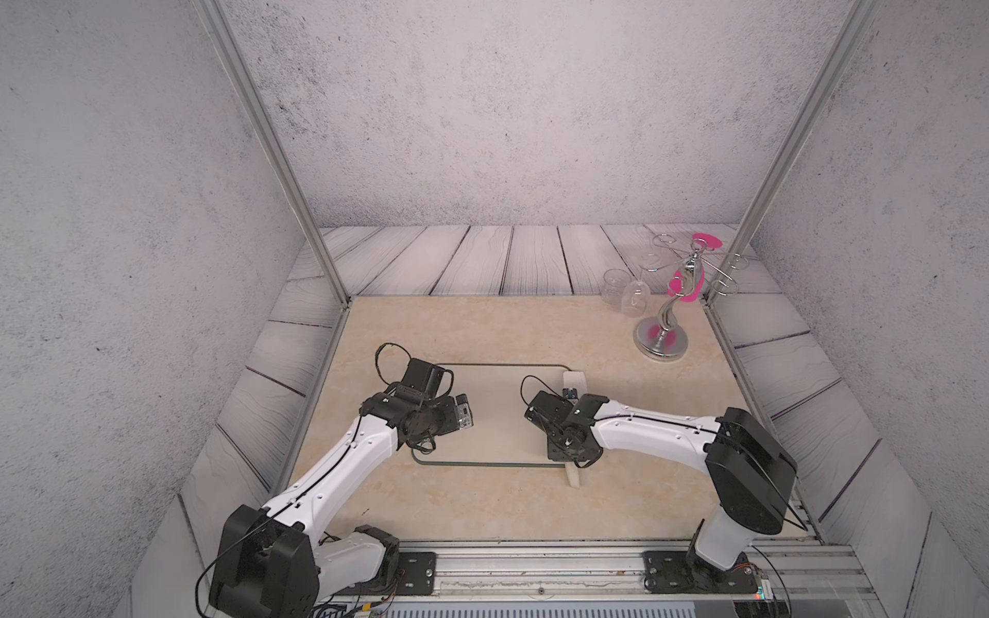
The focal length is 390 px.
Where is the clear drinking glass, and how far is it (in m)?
(613, 279), 1.219 m
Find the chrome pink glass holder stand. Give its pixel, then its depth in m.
(655, 339), 1.118 m
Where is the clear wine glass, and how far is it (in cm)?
(635, 295), 103.2 cm
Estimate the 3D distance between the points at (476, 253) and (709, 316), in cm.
74.5
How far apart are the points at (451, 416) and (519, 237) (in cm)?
58.0
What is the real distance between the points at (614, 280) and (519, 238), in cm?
33.8
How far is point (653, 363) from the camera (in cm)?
107.6
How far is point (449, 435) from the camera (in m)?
0.747
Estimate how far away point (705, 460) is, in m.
0.459
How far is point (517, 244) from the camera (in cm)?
113.0
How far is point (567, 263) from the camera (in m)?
1.179
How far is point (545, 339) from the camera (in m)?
1.129
